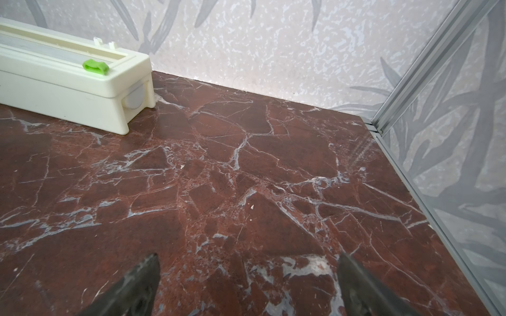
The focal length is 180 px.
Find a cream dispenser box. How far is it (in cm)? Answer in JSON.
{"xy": [68, 79], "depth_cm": 19.9}
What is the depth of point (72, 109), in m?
0.229
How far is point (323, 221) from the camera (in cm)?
21.6
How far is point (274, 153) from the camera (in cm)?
28.4
